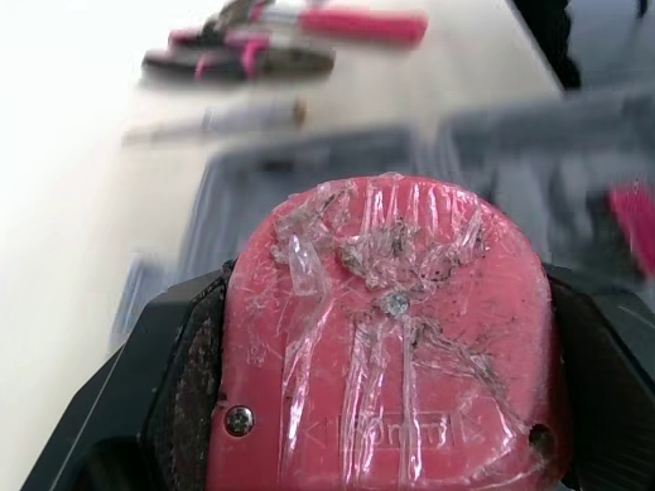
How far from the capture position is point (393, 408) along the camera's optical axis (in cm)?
7.7

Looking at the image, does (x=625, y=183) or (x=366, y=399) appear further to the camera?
(x=625, y=183)

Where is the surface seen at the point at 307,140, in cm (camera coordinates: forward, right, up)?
(26.6, -1.0, 5.6)

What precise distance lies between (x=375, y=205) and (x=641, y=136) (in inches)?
7.76

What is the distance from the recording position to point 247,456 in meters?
0.076

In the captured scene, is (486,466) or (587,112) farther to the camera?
(587,112)

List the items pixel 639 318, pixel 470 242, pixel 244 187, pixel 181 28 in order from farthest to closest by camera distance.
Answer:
pixel 181 28, pixel 244 187, pixel 470 242, pixel 639 318

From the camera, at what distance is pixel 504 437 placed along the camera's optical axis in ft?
0.240

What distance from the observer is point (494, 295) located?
0.085 metres

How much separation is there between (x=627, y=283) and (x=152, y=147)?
284 mm

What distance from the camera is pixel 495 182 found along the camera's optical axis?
0.229 metres

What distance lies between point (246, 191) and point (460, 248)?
18.4 cm

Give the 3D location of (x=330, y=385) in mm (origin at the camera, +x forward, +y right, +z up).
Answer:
(79, 1, -22)

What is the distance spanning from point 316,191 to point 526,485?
6.0cm

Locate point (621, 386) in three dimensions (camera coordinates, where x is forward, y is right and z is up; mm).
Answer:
(64, 38, -18)

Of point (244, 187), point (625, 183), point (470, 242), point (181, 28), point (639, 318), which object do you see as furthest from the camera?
point (181, 28)

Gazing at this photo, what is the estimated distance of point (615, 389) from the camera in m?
0.065

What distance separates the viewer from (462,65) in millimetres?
305

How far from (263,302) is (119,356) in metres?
0.027

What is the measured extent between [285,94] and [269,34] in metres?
0.082

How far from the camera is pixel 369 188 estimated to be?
9.6 centimetres

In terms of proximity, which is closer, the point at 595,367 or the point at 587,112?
the point at 595,367

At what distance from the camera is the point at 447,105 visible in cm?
28.4
